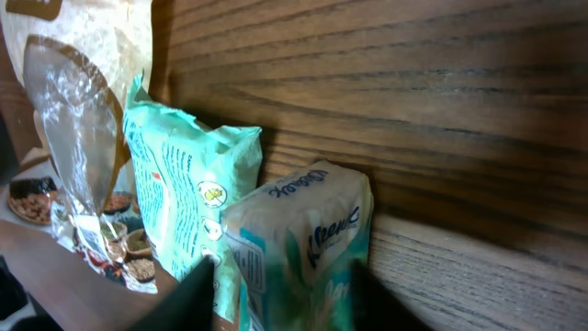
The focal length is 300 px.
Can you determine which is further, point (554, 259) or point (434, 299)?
point (434, 299)

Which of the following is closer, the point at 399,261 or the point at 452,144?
the point at 452,144

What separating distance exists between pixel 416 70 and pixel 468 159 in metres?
0.031

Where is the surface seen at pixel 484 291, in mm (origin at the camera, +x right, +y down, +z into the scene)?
(64, 42, 98)

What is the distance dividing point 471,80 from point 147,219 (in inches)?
6.58

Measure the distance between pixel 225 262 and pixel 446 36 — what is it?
0.125 meters

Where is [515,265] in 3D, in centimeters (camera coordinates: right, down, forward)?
(6.9, 3.1, 9.0)

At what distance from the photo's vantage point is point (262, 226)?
0.249ft

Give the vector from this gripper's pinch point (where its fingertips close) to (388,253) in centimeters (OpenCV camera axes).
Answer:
(3.7, -0.1, 1.9)

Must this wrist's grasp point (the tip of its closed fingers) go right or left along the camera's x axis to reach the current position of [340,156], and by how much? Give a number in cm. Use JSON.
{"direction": "right", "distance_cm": 1.9}

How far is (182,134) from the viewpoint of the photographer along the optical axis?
118 mm

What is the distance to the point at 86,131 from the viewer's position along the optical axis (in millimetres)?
161

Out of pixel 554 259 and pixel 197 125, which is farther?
pixel 197 125

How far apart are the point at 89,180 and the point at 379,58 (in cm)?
16.7

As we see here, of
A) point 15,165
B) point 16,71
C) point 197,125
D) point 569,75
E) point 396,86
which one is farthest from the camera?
point 15,165

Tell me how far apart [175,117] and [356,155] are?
0.075 m

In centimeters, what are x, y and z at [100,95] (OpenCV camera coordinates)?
(-9.6, -3.5, 14.9)

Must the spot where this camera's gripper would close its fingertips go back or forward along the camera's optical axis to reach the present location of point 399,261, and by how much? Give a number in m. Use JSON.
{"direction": "forward", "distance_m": 0.018}

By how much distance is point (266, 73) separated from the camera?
122 mm

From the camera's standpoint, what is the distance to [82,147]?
162 mm

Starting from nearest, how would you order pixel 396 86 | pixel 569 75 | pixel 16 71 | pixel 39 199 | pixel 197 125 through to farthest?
pixel 569 75 → pixel 396 86 → pixel 197 125 → pixel 16 71 → pixel 39 199

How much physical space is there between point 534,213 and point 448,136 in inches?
1.24

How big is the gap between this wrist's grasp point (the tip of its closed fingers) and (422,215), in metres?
0.049

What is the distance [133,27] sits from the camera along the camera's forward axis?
5.38 inches

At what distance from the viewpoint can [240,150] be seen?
113 millimetres

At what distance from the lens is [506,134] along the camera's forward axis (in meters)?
0.082

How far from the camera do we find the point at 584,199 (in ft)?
0.252
